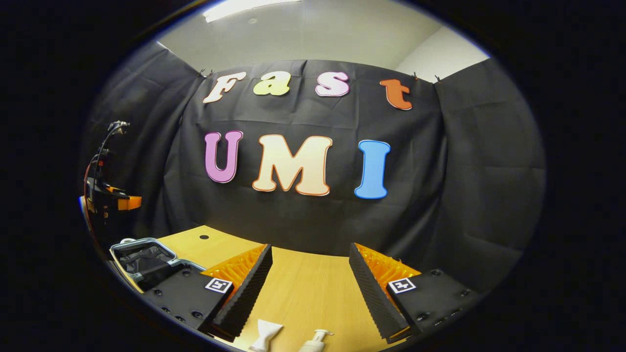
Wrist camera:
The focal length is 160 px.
Give me the depth of the worktop at x=313, y=289.

442 millimeters.

How much is the distance from the worktop at x=313, y=289 to point x=279, y=190?

528 millimeters.

how far away is point x=414, y=133 from the camera in this shot

739 millimeters.

How far away from the viewer does point x=235, y=179 sit?

766 millimeters.

Please tell me the depth of point x=385, y=275 as seen from the camera.

84 millimeters.

